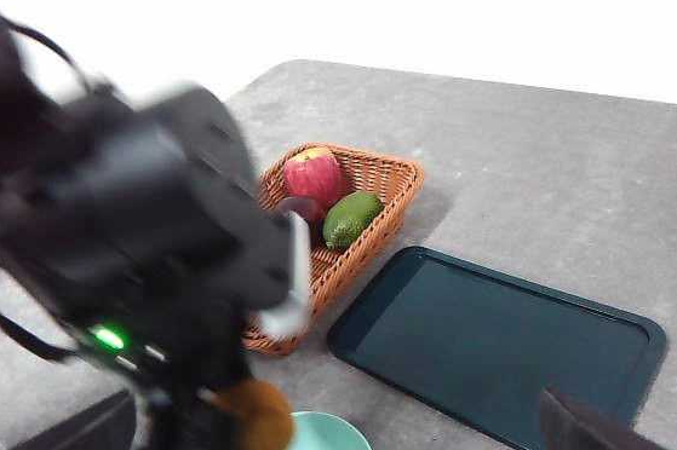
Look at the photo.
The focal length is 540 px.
**Question:** If the arm drove the camera straight at either of the small green light @ [104, 334] or the red apple @ [311, 173] at the same speed, which would leave more time to stop before impact?
**Answer:** The red apple.

**Question:** True or false: the dark teal tray @ [470, 338] is not smaller than the red apple @ [311, 173] in real life?
**Answer:** True.

**Question:** To describe the red apple @ [311, 173] compared to the dark teal tray @ [470, 338] in real life, which word is inaccurate, smaller or bigger?
**Answer:** Bigger.

**Question:** Suppose someone insists the small green light @ [104, 334] is not farther from the camera than the red apple @ [311, 173]. Are they wrong or right?
**Answer:** Right.

**Question:** Were the wrist camera rolled upside down about its lens axis, would the red apple @ [311, 173] show up to the left or right of the small green light @ [104, 334]?
**Answer:** Left.

**Question:** If the arm must stay on the far side of the small green light @ [104, 334] from the red apple @ [311, 173], which side of the small green light @ [104, 334] should it be on, right or left?
**Answer:** Left.

